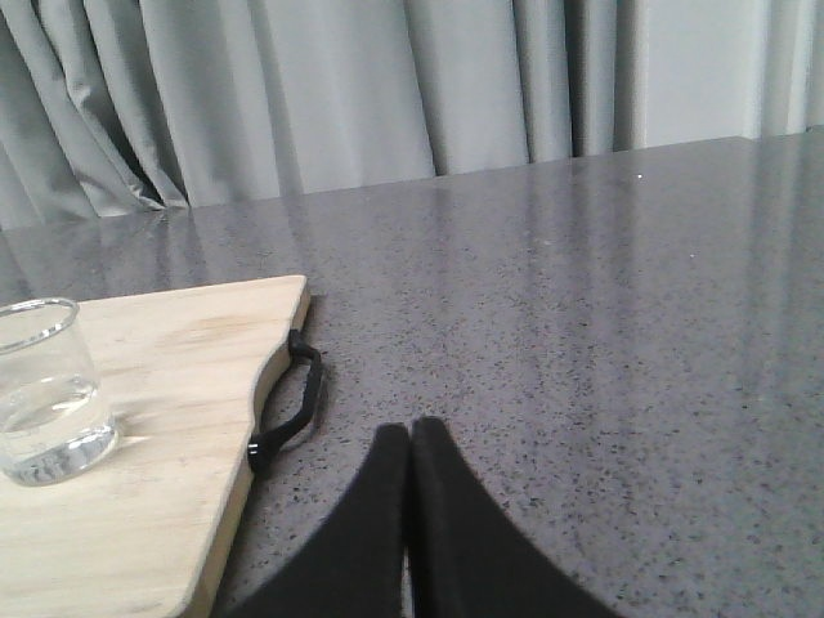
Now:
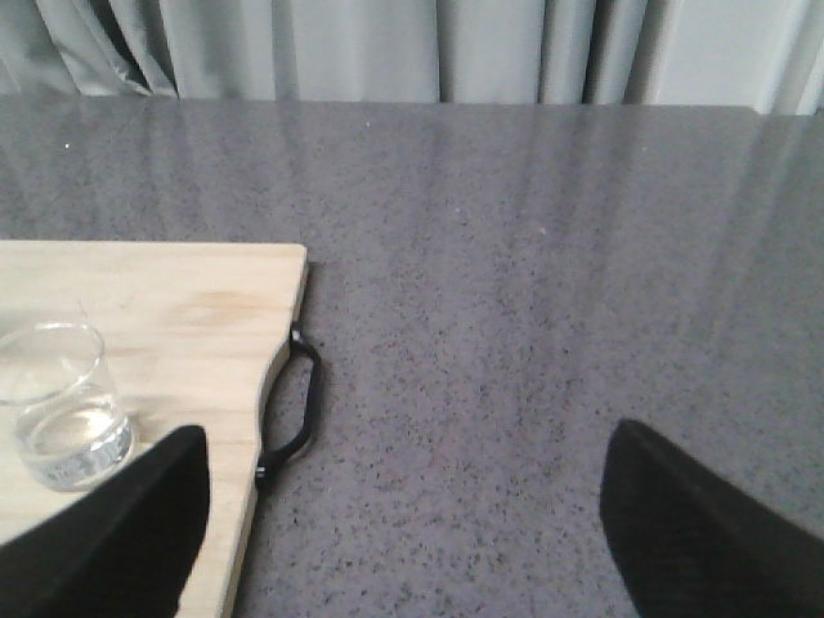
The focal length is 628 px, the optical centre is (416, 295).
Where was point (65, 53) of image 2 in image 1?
[84, 182]
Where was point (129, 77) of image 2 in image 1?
[143, 194]
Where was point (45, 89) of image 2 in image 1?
[66, 217]
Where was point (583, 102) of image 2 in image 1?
[574, 156]
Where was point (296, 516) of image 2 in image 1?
[297, 494]
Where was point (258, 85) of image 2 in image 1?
[263, 187]
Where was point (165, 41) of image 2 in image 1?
[175, 157]
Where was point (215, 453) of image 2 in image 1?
[203, 435]
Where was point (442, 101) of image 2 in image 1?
[438, 175]
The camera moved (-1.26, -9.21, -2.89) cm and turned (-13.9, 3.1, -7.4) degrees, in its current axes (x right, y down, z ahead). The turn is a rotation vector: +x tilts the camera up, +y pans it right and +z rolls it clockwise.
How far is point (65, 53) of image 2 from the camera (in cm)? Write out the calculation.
In image 1: (84, 182)
Lens distortion: small
Corrected for the turn = (84, 182) rotated by (13.9, -3.1, 7.4) degrees = (37, -44)
Disparity in y = -44 - 53 = -97 px
Pixels from centre = -44 - 295 = -339 px
Depth = (focal length × move down - pixels from centre × move ahead) / disparity = (628 × (-9.21) - (-339) × (-2.89)) / (-97) = (-5783.88 - 979.71) / (-97) = -6763.59 / (-97) = 69.7 cm
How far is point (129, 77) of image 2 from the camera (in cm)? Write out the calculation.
In image 1: (143, 194)
Lens distortion: small
Corrected for the turn = (143, 194) rotated by (13.9, -3.1, 7.4) degrees = (105, -19)
Disparity in y = -19 - 77 = -96 px
Pixels from centre = -19 - 295 = -314 px
Depth = (focal length × move down - pixels from centre × move ahead) / disparity = (628 × (-9.21) - (-314) × (-2.89)) / (-96) = (-5783.88 - 907.46) / (-96) = -6691.34 / (-96) = 69.7 cm
